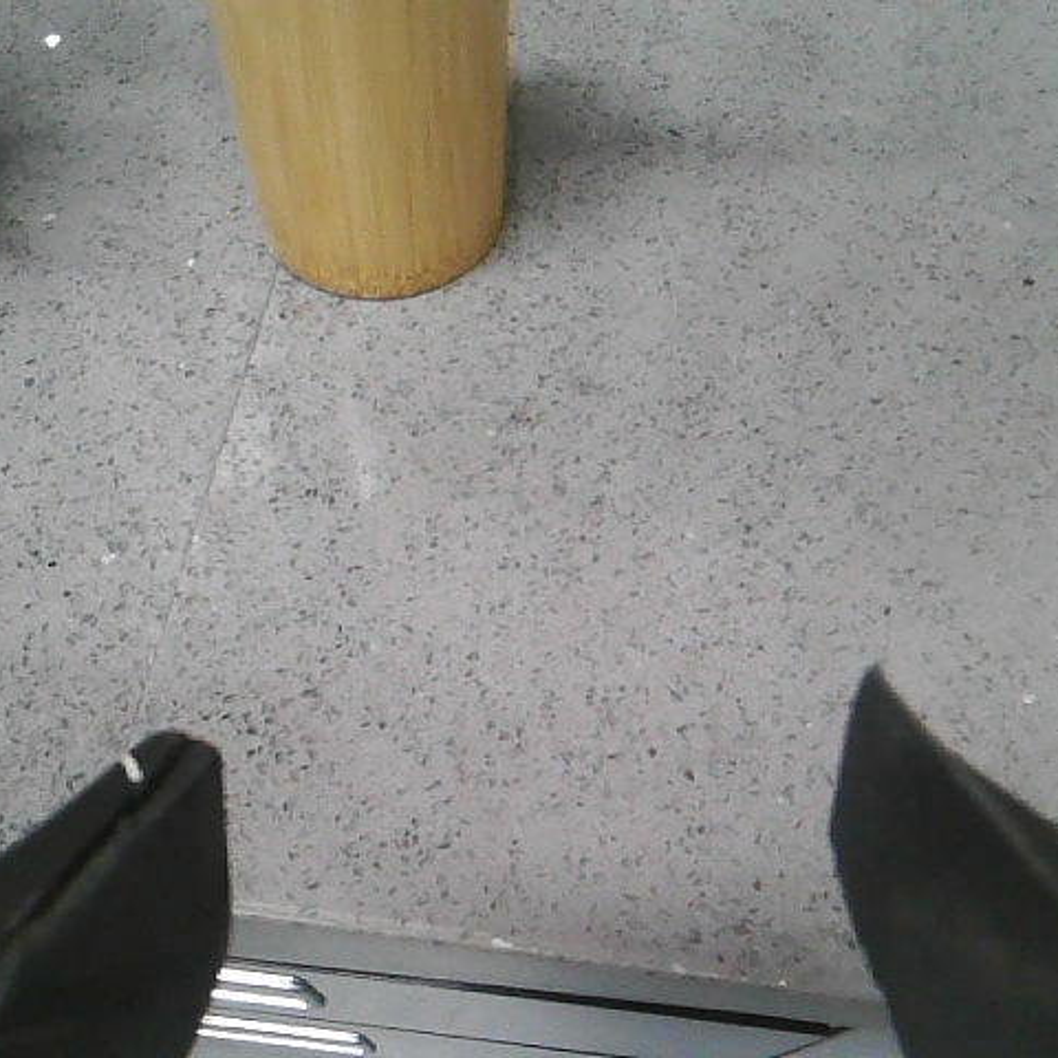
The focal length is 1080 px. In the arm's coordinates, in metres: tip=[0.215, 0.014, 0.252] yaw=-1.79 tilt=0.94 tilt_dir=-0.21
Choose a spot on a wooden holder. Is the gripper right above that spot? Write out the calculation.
Wooden holder: at (369, 100)
Spot straight below the gripper: (540, 1016)
Gap right in the image: about -0.036 m
Gap up in the image: about 0.200 m
Image right, in the arm's axes = (cos(yaw), sin(yaw)) = (cos(-1.79), sin(-1.79)) = (-0.217, -0.976)
Image up, in the arm's axes = (-sin(yaw), cos(yaw)) = (0.976, -0.217)
Move = gap right * image right + gap up * image up = -0.036 * (-0.217, -0.976) + 0.200 * (0.976, -0.217) = (0.203, -0.008) m
Target = tip + move = (0.215, 0.014) + (0.203, -0.008) = (0.418, 0.006) m
Length of the move = sqrt(0.203^2 + (-0.008)^2) = 0.203 m
Lined up (within 0.02 m)? 0.203 >= 0.02, so no
